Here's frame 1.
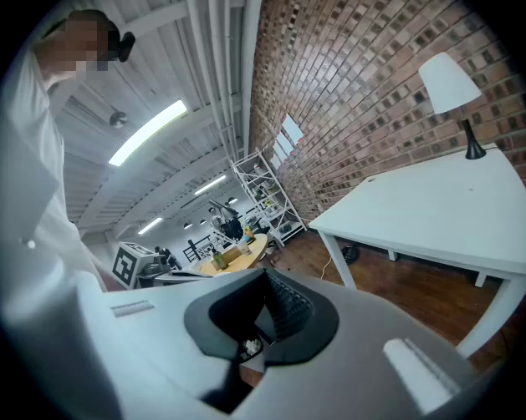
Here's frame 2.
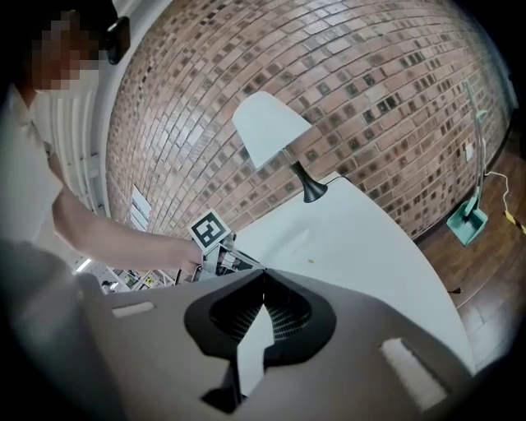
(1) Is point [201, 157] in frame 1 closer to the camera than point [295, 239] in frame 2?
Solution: no
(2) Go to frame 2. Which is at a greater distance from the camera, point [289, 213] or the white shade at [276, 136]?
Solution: point [289, 213]
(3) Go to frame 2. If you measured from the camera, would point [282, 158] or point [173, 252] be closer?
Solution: point [173, 252]
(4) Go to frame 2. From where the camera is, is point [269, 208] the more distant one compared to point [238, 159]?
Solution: yes
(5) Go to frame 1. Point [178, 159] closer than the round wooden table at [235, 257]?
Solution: no
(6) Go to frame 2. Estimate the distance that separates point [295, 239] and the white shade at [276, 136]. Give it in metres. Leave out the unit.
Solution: 0.27
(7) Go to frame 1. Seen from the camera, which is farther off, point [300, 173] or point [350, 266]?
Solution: point [300, 173]
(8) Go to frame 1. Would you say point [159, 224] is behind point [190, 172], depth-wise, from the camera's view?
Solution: yes
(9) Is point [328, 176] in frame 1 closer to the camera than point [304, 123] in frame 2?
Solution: no
